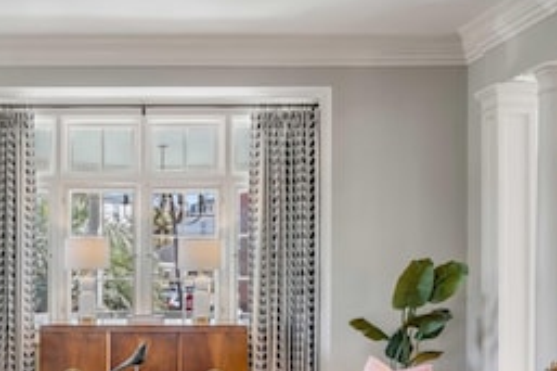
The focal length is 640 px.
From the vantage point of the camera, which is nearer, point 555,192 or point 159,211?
point 555,192

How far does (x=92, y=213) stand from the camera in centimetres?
526

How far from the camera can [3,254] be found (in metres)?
4.78

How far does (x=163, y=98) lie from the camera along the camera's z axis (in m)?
5.29

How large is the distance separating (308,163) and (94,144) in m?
1.78

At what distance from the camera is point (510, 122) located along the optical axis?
5.08 metres

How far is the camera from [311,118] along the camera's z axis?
5.41 m

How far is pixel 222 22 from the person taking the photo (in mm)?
4695

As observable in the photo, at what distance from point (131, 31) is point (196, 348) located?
239 centimetres

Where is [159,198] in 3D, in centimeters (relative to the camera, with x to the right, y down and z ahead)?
(-102, 11, 538)

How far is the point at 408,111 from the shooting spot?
213 inches

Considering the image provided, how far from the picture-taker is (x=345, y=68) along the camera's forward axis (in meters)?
5.34

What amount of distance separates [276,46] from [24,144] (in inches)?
82.5

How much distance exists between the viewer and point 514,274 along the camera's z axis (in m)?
4.97

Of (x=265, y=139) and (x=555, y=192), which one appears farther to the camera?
(x=265, y=139)

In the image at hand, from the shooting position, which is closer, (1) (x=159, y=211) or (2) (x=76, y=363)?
(2) (x=76, y=363)

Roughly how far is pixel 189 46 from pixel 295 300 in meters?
2.15

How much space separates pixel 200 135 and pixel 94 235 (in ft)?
4.07

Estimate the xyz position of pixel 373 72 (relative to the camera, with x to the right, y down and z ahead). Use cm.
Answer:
(67, -84, 538)

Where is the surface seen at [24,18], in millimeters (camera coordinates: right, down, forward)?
(-1743, -1148, 4302)

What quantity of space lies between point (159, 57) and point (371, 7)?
153 centimetres
